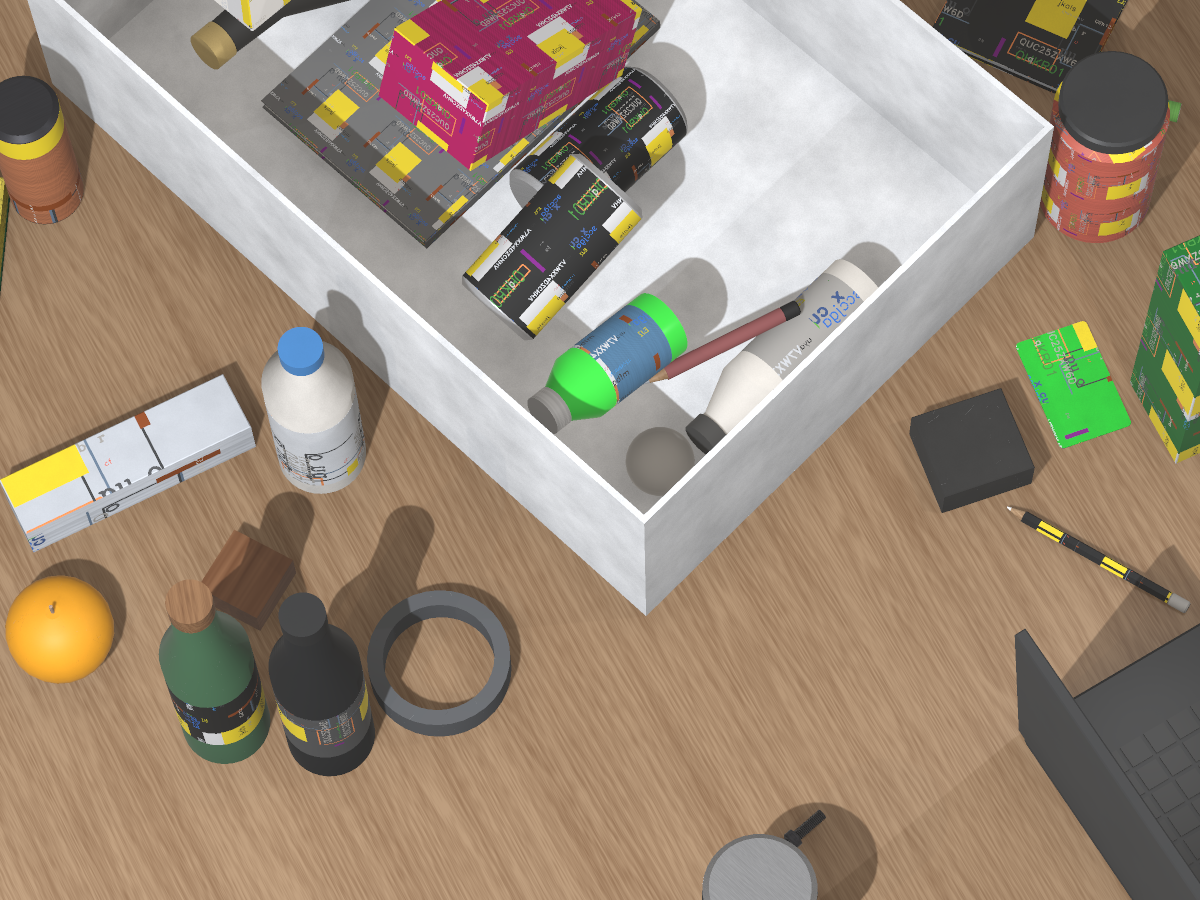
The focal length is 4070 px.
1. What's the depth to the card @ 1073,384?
2.86 m
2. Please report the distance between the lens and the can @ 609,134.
2.87 m
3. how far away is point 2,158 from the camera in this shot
2.84 m
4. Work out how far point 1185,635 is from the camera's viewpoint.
2.77 m
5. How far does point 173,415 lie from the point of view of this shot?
2.82 m
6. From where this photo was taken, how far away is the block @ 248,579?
2.79 m
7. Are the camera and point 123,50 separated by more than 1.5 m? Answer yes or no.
yes
